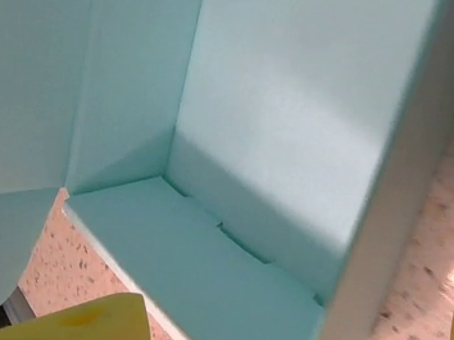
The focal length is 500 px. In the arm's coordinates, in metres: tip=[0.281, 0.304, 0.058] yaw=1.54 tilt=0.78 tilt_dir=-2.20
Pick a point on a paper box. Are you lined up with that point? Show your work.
Paper box: at (290, 75)
Where the gripper would land, going straight down: (394, 267)
Offset right in the picture ~ -0.041 m
Offset up in the picture ~ 0.048 m
Picture right, in the arm's axes = (cos(yaw), sin(yaw)) = (cos(1.54), sin(1.54)) = (0.031, 1.000)
Picture up, in the arm's axes = (-sin(yaw), cos(yaw)) = (-1.000, 0.031)
Move = offset right * picture right + offset up * picture up = -0.041 * (0.031, 1.000) + 0.048 * (-1.000, 0.031) = (-0.049, -0.040) m
Target = tip + move = (0.281, 0.304) + (-0.049, -0.040) = (0.232, 0.264) m
Length of the move = sqrt((-0.049)**2 + (-0.040)**2) = 0.063 m
Lined up (within 0.02 m)? 0.063 >= 0.02, so no
